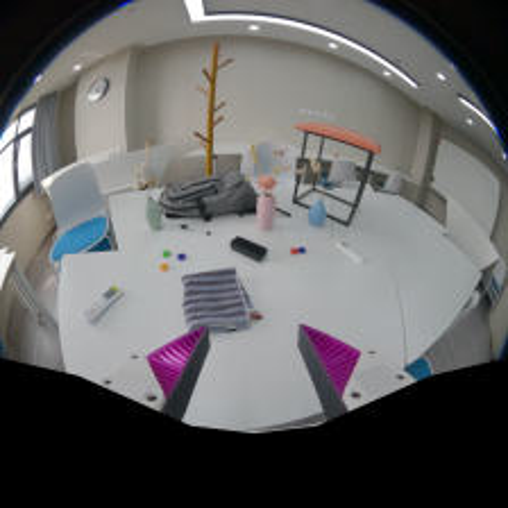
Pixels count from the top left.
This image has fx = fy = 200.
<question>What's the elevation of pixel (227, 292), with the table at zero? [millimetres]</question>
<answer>Approximately 21 millimetres.</answer>
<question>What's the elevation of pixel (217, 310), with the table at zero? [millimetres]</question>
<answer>Approximately 27 millimetres.</answer>
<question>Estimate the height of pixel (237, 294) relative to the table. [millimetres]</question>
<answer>Approximately 18 millimetres.</answer>
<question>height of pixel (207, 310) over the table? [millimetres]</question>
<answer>Approximately 30 millimetres.</answer>
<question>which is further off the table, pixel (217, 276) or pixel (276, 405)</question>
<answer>Pixel (217, 276).</answer>
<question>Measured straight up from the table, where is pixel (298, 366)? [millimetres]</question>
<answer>Approximately 0 millimetres.</answer>
